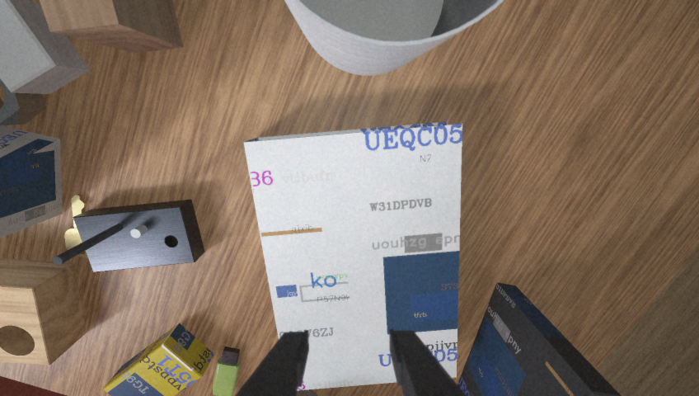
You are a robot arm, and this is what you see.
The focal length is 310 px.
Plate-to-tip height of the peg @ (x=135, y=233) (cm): 0.7
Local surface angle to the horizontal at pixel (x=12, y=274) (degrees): 90
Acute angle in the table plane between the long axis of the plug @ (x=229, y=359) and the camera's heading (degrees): 19
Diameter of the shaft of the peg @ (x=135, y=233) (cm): 0.6
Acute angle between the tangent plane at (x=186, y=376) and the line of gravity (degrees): 90
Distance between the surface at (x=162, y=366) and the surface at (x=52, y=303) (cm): 8.4
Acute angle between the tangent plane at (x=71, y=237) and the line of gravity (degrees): 90
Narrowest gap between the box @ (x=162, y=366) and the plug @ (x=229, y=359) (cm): 0.5
